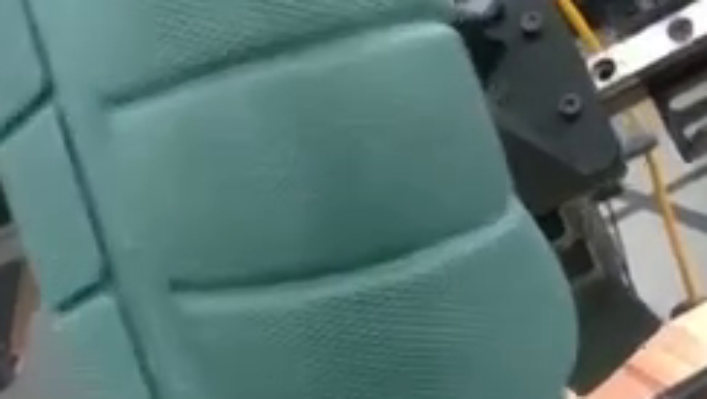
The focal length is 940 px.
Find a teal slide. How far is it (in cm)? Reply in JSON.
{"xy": [306, 289], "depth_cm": 11.0}
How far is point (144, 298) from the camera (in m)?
0.119
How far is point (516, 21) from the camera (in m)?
0.234
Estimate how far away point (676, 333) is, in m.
0.915
